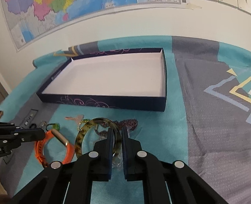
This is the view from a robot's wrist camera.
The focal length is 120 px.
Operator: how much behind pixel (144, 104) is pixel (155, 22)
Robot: 12.7 cm farther.
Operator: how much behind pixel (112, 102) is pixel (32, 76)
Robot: 23.0 cm farther.
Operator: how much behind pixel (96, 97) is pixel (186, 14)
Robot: 6.4 cm farther.
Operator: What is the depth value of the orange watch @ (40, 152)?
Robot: It's 15.0 cm away.
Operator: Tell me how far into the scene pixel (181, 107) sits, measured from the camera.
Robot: 18.5 cm or so.
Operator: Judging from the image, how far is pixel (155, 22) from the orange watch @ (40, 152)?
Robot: They're about 43.8 cm apart.
